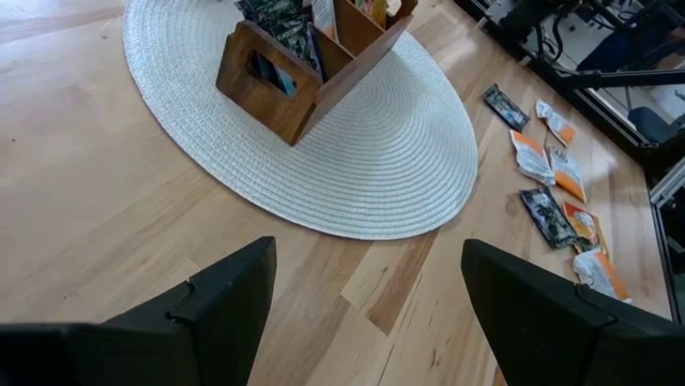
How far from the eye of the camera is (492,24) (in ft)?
2.128

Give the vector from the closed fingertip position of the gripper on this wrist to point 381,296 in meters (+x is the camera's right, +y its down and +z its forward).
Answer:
(0.016, 0.053, 0.141)

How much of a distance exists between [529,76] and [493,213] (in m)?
0.407

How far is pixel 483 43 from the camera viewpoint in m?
0.615

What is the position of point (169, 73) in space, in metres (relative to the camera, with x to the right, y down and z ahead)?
(-0.135, -0.094, 0.264)

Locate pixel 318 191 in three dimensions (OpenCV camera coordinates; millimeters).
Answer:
(-21, -4, 273)

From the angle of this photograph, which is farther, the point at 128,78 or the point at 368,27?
the point at 368,27

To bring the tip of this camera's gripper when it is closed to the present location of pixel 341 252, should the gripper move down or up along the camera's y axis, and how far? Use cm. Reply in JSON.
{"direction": "down", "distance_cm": 2.2}

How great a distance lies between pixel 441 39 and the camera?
54.1cm

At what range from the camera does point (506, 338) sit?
0.276ft

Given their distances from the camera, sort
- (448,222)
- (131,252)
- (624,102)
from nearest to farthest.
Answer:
(131,252) < (448,222) < (624,102)

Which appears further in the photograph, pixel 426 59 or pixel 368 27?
pixel 426 59

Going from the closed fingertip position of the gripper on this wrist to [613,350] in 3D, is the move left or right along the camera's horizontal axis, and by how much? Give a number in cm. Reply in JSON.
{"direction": "right", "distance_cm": 3.3}

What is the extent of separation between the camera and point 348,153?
30.9 cm

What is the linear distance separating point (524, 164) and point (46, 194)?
1.545ft

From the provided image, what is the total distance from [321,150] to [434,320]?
6.39 inches

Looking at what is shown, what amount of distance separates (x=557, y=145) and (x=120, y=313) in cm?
58.5

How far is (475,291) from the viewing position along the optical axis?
98 millimetres

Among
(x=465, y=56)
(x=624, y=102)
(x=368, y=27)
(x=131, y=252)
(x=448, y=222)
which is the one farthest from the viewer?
(x=624, y=102)

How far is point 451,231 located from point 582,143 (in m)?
0.429

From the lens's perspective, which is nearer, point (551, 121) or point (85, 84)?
point (85, 84)

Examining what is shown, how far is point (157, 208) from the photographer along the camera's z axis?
8.31 inches

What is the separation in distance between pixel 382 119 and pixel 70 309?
29.0cm

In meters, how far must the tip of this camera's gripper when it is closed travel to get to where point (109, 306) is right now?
0.151

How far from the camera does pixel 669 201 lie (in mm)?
601

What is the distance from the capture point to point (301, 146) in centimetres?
28.8

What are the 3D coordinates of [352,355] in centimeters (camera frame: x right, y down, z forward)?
(0.5, 10.1, 21.9)
